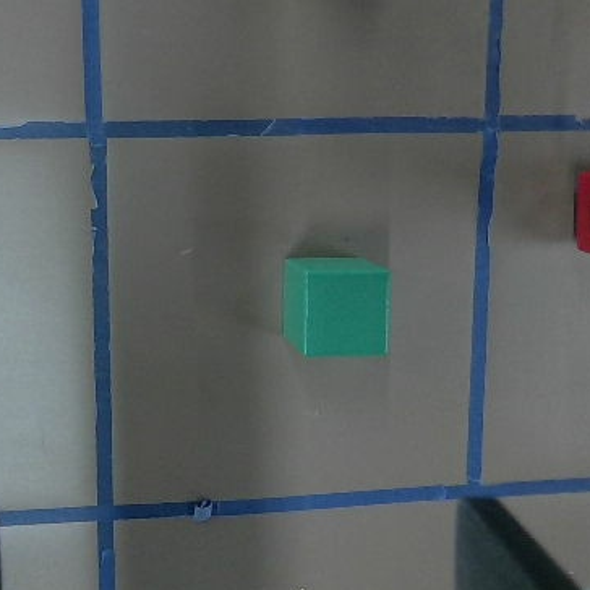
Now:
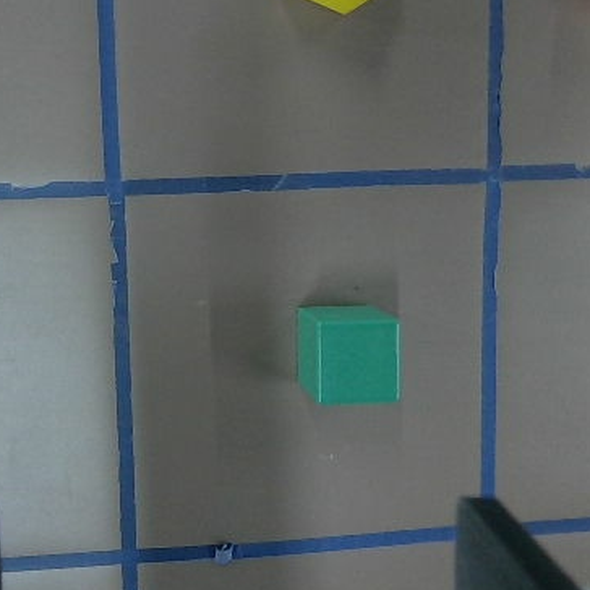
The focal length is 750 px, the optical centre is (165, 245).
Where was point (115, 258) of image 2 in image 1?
[96, 203]
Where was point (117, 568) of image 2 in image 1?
[93, 524]
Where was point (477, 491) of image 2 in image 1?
[463, 451]
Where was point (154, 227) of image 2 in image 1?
[137, 172]
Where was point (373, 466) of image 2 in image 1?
[358, 423]
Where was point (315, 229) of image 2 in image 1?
[304, 177]
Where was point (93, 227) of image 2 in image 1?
[72, 170]
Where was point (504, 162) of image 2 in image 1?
[503, 112]
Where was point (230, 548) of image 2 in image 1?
[210, 505]
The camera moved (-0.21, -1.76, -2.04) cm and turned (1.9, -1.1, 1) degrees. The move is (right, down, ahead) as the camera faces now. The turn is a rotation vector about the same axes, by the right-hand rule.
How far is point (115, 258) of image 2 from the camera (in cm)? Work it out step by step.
Match in image 1: (96, 203)
Lens distortion: small
Without the rotation = (96, 203) rotated by (-1.9, 1.1, -1) degrees = (110, 229)
Parallax in y = 229 - 258 = -29 px
Pixels from centre = 229 - 245 = -16 px
Depth = (focal length · move down - pixels from centre · move ahead) / parallax = (750 · (-1.76) - (-16) · (-2.04)) / (-29) = (-1320 - 32.64) / (-29) = -1352.64 / (-29) = 46.6 cm
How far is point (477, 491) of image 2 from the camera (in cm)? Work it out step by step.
Match in image 1: (463, 451)
Lens distortion: small
Without the rotation = (463, 451) rotated by (-1.9, 1.1, -1) degrees = (487, 474)
Parallax in y = 474 - 491 = -17 px
Pixels from centre = 474 - 245 = 229 px
Depth = (focal length · move down - pixels from centre · move ahead) / parallax = (750 · (-1.76) - 229 · (-2.04)) / (-17) = (-1320 - (-467.16)) / (-17) = -852.84 / (-17) = 50.2 cm
